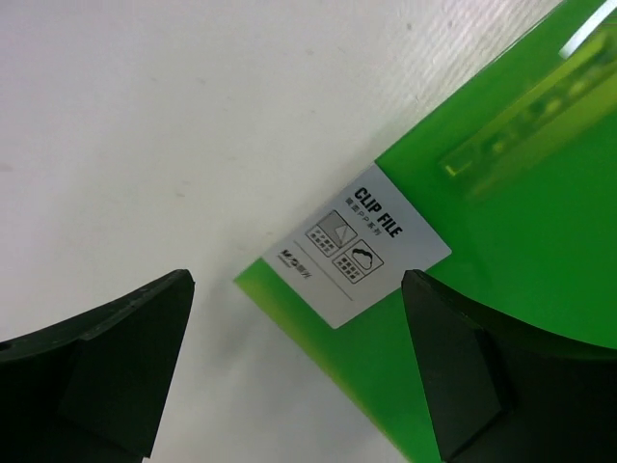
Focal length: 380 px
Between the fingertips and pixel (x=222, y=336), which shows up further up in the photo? the fingertips
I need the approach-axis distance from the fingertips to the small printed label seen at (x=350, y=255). approx. 0.024 m
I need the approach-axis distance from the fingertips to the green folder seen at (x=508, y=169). approx. 0.043 m
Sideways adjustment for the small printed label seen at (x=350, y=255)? 0.024 m right
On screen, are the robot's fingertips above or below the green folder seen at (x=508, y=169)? below
